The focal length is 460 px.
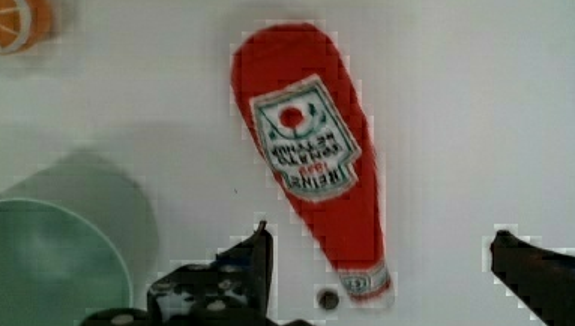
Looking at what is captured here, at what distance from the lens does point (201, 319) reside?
98 mm

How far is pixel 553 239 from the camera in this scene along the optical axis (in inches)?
12.71

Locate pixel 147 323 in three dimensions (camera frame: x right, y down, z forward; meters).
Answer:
(-0.029, 0.033, 0.096)

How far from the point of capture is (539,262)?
0.14 meters

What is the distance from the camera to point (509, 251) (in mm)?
151

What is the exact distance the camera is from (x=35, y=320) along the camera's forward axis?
311 millimetres

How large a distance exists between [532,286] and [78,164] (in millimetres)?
303

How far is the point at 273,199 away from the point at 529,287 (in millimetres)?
214

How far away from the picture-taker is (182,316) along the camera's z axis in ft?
0.35

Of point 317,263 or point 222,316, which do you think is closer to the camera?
point 222,316

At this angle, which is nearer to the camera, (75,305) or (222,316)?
(222,316)

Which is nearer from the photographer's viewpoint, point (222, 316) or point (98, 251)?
point (222, 316)

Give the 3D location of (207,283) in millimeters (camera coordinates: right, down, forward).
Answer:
(-20, 30, 115)

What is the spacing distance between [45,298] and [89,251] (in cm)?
4.1

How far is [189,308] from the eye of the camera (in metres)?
0.10

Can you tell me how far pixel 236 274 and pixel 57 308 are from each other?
0.854 feet

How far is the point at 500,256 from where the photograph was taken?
0.15m
